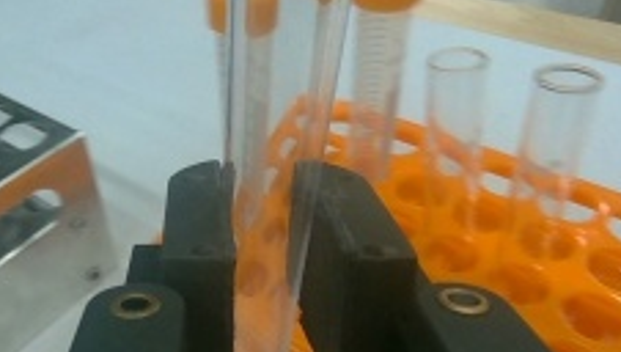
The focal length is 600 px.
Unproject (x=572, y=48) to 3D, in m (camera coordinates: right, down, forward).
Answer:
(0.179, -0.088, 0.455)

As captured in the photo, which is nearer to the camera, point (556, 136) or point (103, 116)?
point (556, 136)

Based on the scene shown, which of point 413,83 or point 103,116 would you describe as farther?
point 413,83

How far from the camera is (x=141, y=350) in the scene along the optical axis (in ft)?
0.207

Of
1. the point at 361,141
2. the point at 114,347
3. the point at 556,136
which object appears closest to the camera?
the point at 114,347

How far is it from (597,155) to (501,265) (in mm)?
155

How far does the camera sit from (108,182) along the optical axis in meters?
0.305

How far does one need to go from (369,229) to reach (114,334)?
0.039m

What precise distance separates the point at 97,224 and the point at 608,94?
0.293 metres

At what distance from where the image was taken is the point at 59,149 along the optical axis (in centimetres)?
20.8

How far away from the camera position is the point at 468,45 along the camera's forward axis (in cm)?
42.0

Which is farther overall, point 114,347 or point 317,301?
point 317,301

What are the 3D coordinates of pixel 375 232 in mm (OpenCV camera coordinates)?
(9, 8, 86)

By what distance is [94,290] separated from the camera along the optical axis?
0.816 feet

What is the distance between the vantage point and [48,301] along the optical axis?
226 millimetres

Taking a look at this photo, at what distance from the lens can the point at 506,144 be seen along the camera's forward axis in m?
0.334

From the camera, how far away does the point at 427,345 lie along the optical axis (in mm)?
74

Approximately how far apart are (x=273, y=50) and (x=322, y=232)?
0.035 meters

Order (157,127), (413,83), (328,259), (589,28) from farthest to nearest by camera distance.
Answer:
(589,28) → (413,83) → (157,127) → (328,259)

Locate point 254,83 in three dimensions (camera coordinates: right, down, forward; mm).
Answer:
(-6, -10, 65)

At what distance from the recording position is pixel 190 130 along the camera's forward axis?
0.343m

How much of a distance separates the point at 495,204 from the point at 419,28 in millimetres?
246
